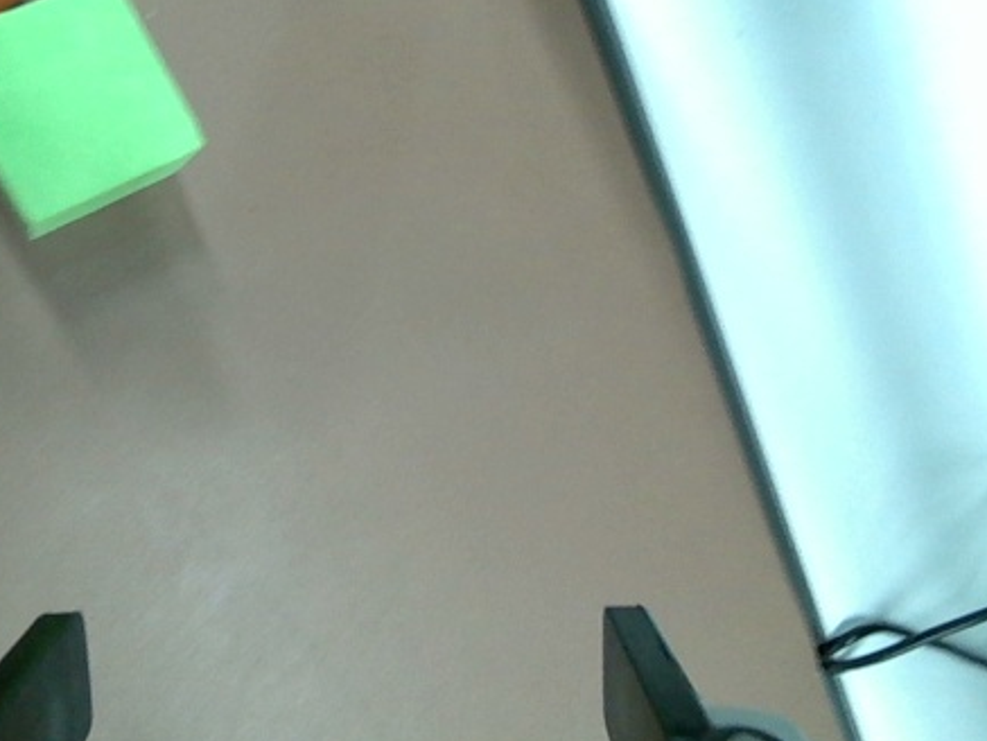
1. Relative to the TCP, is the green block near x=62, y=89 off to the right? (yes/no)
No
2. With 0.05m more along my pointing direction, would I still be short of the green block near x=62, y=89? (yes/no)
Yes
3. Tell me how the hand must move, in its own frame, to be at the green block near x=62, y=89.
0.091m left, 0.113m up, 0.112m forward
